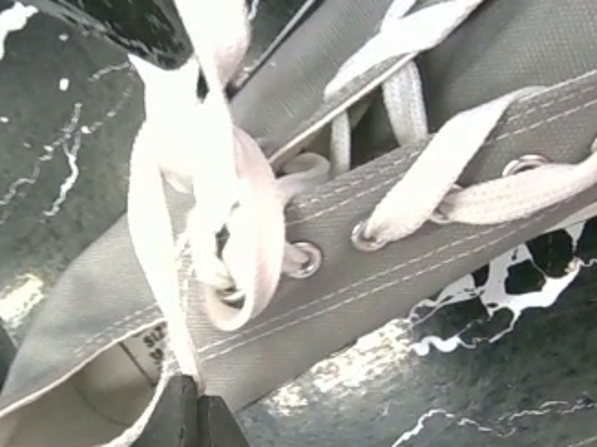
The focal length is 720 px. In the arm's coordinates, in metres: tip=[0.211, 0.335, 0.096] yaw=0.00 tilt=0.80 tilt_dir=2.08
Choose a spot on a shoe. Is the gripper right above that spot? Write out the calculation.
Shoe: at (541, 44)
Spot straight below the gripper: (243, 380)
Gap right in the picture ≈ 0.059 m
Gap up in the picture ≈ 0.073 m
Picture right, in the arm's axes = (cos(yaw), sin(yaw)) = (cos(0.00), sin(0.00)) = (1.000, 0.000)
Picture up, in the arm's axes = (-sin(yaw), cos(yaw)) = (0.000, 1.000)
Move = gap right × picture right + gap up × picture up = 0.059 × (1.000, 0.000) + 0.073 × (0.000, 1.000) = (0.059, 0.073) m
Target = tip + move = (0.211, 0.335) + (0.059, 0.073) = (0.270, 0.408) m
Distance to move = √(0.059² + 0.073²) = 0.094 m
Lined up (within 0.02 m)? 0.094 ≥ 0.02, so no
